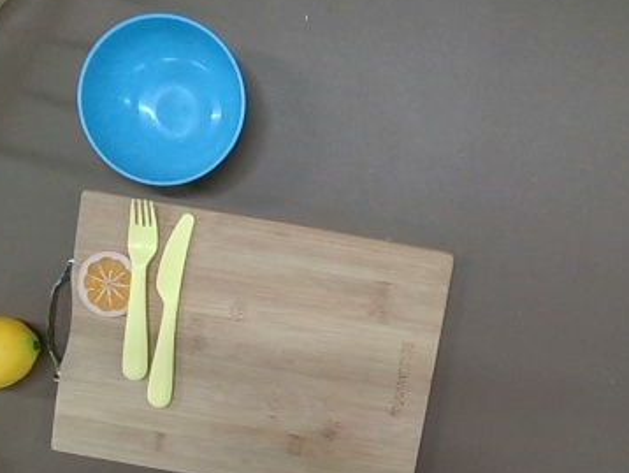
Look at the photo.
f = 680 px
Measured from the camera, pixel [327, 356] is 23.7 inches away.
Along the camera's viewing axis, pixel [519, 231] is 23.5 inches out.
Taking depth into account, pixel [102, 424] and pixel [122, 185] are 8.5 inches apart.
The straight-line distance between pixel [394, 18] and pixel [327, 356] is 11.9 inches.
